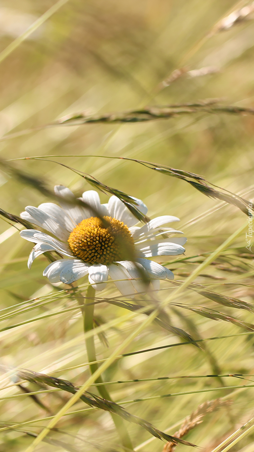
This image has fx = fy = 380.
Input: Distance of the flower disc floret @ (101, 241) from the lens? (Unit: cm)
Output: About 10.7 centimeters.
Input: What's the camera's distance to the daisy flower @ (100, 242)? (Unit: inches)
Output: About 4.2 inches.
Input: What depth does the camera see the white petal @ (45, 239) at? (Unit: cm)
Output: About 9.5 centimeters.
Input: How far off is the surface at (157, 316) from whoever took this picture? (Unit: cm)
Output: About 9.0 centimeters.
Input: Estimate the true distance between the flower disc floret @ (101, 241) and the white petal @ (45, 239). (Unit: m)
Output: About 0.018 meters.
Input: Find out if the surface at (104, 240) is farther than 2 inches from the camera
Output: Yes.
